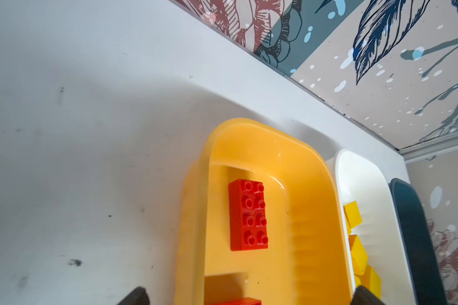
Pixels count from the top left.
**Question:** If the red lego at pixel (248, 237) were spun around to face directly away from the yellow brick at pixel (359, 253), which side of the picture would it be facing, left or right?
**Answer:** left

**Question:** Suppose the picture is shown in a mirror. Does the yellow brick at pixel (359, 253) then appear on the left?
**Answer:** yes

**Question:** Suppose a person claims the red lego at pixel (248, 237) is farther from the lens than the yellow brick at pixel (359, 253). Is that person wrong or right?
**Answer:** wrong

